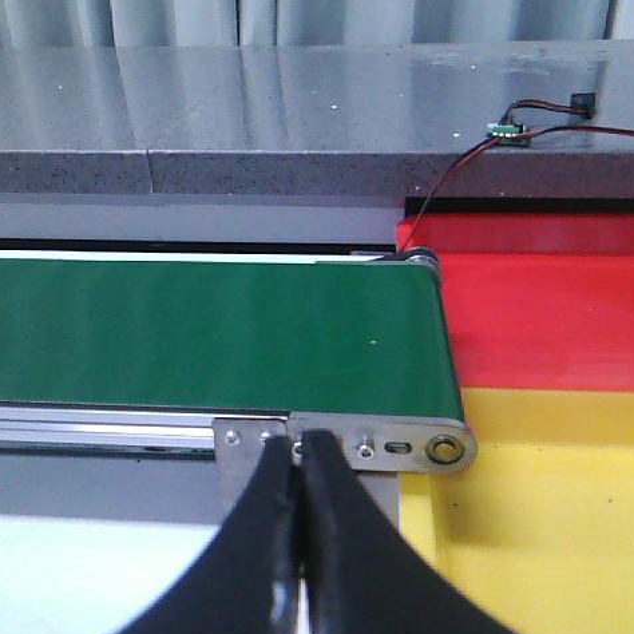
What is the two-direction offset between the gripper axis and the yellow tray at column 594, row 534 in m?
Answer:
right: 0.136; down: 0.138
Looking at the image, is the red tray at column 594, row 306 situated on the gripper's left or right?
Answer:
right
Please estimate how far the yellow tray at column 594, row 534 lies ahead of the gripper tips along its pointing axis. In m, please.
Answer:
0.156
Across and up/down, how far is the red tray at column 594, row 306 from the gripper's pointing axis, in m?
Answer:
right: 0.217; down: 0.102
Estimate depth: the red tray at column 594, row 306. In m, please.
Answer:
0.491
